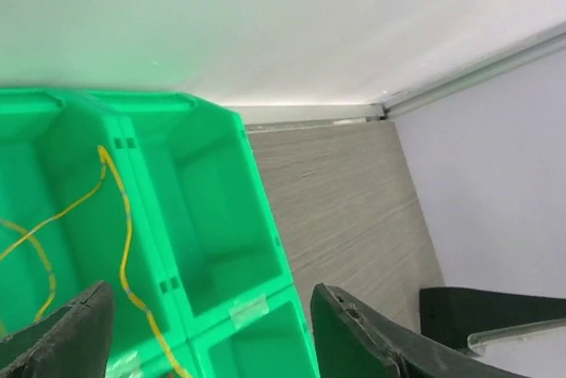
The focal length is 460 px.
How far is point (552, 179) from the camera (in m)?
0.74
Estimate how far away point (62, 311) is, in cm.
11.2
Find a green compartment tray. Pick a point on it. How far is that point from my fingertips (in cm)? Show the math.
Where the fingertips would meet: at (217, 289), depth ≈ 14.9 cm
Green compartment tray: at (216, 241), depth ≈ 39.5 cm
Ahead = object depth - fingertip depth = 39.5 - 14.9 = 24.6 cm
Right of the fingertips ≈ -0.6 cm
Down from the fingertips ≈ -1.1 cm
Straight-line distance = √(ahead² + right² + down²) = √(24.6² + (-0.6)² + (-1.1)²) = 24.6 cm
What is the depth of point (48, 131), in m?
0.30
